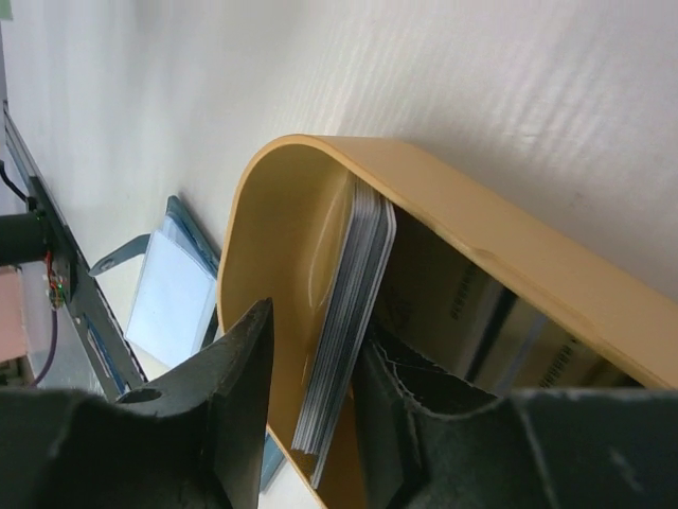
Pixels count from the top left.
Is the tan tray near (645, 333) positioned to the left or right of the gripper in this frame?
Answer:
right
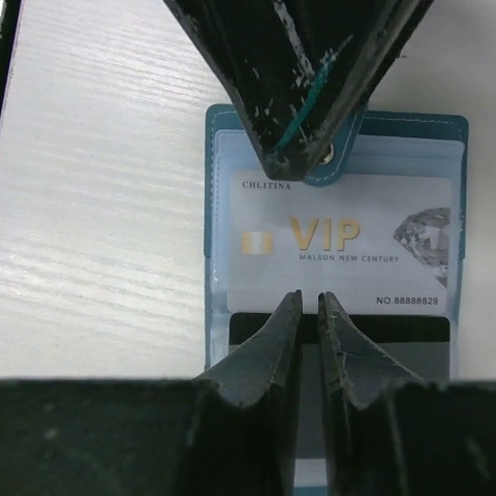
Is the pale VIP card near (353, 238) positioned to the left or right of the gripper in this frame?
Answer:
right
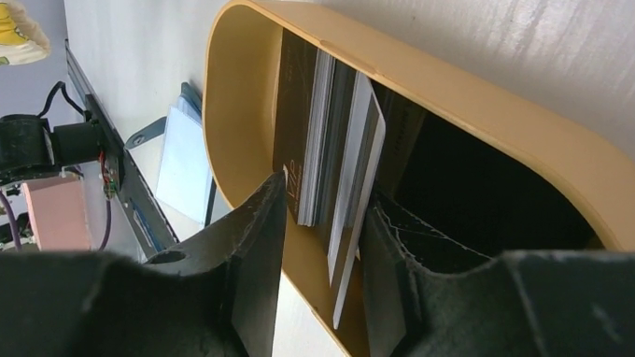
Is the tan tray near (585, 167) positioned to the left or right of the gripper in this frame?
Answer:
right
